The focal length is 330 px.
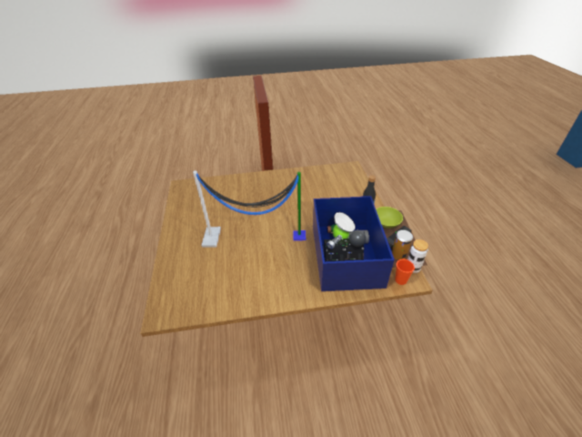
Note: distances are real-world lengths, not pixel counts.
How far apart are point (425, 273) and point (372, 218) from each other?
103.9 cm

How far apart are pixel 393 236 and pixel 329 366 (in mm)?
827

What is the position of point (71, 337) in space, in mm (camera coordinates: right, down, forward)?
(-1298, 701, 1972)

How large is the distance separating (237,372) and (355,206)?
1.09m

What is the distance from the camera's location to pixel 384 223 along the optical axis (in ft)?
5.26

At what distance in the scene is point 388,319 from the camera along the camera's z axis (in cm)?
201.3

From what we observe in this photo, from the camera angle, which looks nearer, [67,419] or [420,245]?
[420,245]

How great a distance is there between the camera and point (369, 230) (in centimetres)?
152.5

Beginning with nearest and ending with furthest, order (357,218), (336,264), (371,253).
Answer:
(336,264)
(371,253)
(357,218)

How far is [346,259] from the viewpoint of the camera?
1373 mm

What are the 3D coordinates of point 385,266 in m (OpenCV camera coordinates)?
(0.348, 0.176, 1.234)

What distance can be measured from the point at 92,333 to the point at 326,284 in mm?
1554

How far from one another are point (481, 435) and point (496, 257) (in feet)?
4.03

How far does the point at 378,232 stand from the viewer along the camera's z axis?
1.38 meters

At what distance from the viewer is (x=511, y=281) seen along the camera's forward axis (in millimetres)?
2197

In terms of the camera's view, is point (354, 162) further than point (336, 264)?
Yes

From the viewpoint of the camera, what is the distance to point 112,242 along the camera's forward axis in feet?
8.39

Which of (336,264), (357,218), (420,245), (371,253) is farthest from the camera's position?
(357,218)

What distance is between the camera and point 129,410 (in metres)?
1.67

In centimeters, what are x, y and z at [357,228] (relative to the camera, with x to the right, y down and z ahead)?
(31.6, 5.0, 158.0)

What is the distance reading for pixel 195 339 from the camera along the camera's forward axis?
1.95m

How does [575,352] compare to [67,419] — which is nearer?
[67,419]

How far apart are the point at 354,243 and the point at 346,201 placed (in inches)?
10.20
